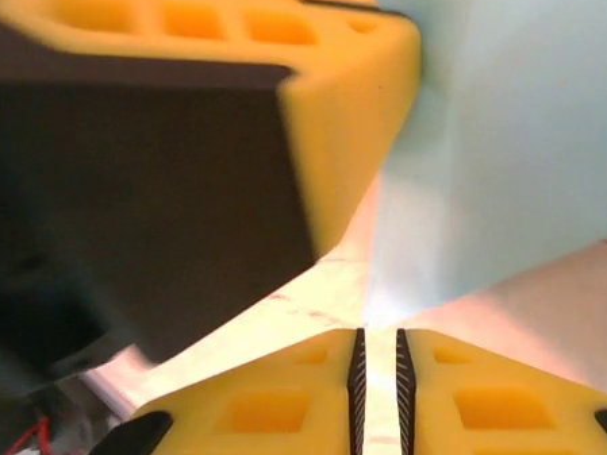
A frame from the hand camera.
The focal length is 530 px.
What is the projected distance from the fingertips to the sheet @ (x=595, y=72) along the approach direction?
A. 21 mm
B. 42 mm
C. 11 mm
C

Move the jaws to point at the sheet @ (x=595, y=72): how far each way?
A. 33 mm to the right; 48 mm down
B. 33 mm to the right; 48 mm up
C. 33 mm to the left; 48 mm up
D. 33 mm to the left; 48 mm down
B

